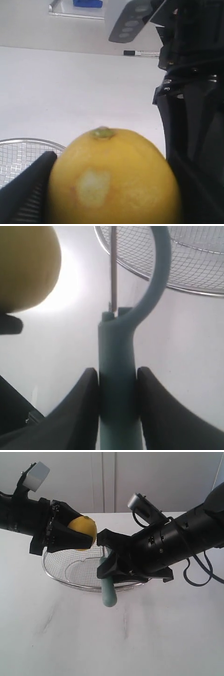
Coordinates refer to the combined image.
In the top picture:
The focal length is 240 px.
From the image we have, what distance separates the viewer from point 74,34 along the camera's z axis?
2.790 ft

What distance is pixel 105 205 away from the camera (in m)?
0.078

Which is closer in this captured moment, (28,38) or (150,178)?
(150,178)

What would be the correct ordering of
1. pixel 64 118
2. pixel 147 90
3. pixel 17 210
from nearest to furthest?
pixel 17 210, pixel 64 118, pixel 147 90

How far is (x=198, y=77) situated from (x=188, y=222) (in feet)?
0.296

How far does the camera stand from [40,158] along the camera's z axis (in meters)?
0.105

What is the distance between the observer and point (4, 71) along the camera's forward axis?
610mm

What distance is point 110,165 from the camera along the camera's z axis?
8.5 centimetres

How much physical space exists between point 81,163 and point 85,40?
2.544 ft

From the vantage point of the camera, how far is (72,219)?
80 mm

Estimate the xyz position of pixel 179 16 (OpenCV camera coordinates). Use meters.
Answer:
(0.043, -0.061, 0.154)

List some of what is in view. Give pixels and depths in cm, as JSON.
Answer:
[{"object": "lemon", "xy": [114, 186], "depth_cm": 8.0}, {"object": "marker", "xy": [141, 53], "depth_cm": 74.7}]

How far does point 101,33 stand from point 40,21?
0.248 m

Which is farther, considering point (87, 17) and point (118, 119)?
point (87, 17)

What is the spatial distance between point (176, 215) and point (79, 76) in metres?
0.550

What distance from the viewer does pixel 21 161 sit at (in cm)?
33.8

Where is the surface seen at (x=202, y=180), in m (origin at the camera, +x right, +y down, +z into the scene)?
(0.032, 0.024, 0.088)

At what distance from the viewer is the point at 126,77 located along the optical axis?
625 millimetres
